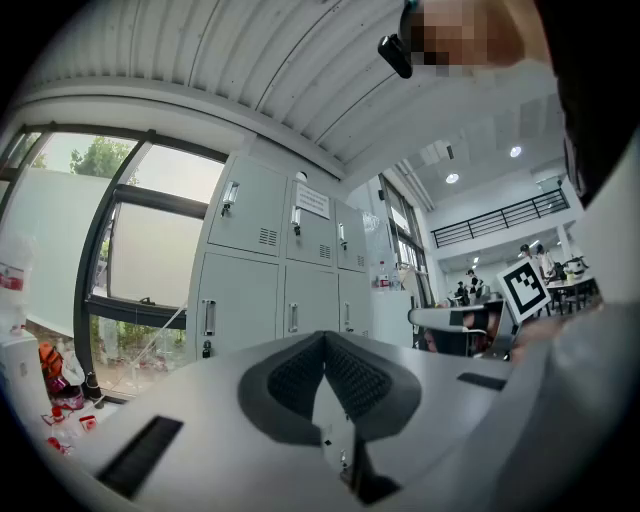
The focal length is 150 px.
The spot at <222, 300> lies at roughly 16.4 in from the camera.
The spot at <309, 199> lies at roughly 30.1 in from the camera.
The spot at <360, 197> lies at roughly 84.0 in from the camera.
